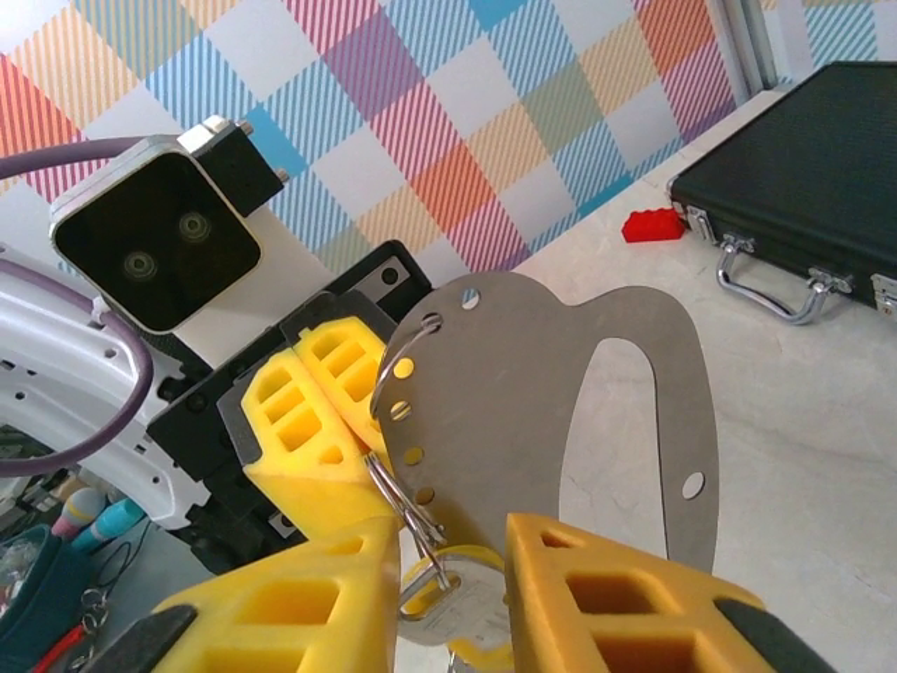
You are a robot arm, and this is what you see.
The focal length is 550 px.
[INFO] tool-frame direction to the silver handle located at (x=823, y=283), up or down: Down
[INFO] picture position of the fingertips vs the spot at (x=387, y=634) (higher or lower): Higher
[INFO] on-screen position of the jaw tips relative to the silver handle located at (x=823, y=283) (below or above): Below
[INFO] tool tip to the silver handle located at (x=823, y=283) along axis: 12 in
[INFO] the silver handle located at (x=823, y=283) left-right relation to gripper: Right
